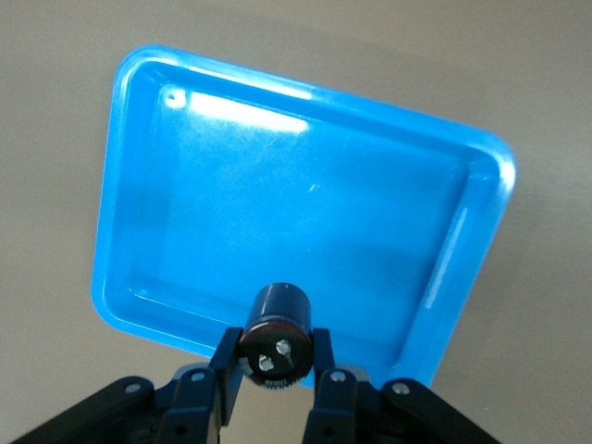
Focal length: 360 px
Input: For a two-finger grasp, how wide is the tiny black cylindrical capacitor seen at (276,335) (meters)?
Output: Probably around 0.028 meters.
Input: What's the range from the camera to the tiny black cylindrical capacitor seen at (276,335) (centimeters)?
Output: About 14.5 centimeters.
